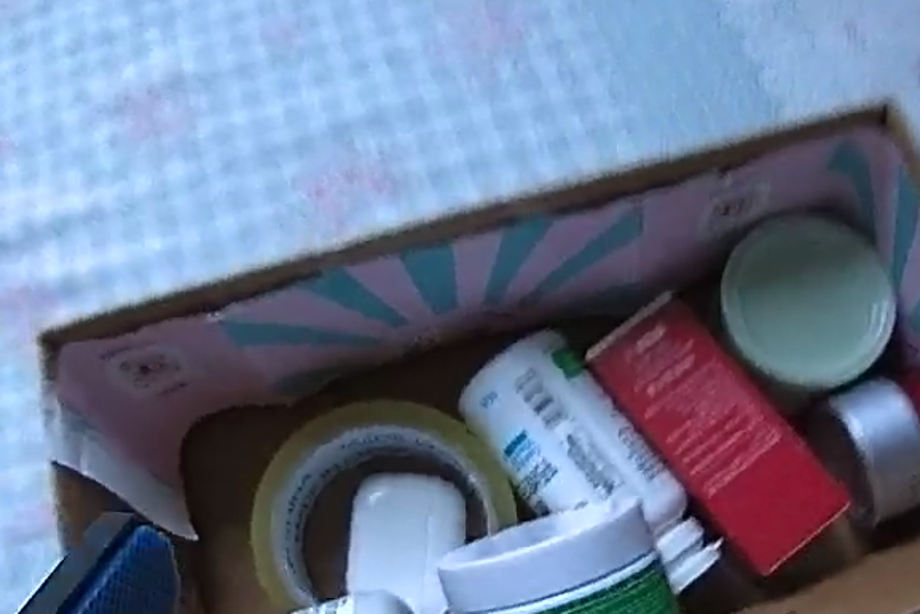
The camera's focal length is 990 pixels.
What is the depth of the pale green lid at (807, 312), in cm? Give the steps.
Physical size: about 7.2 cm
Opposite edges: (786, 214), (826, 395)
Size in the image = sqrt((826 - 786)^2 + (395 - 214)^2) = 185 px
Depth = focal length * physical size / size in the image = 990 * 7.2 / 185 = 38.5 cm
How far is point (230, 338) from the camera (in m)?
0.327
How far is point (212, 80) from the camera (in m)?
0.456
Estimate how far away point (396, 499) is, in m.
0.358
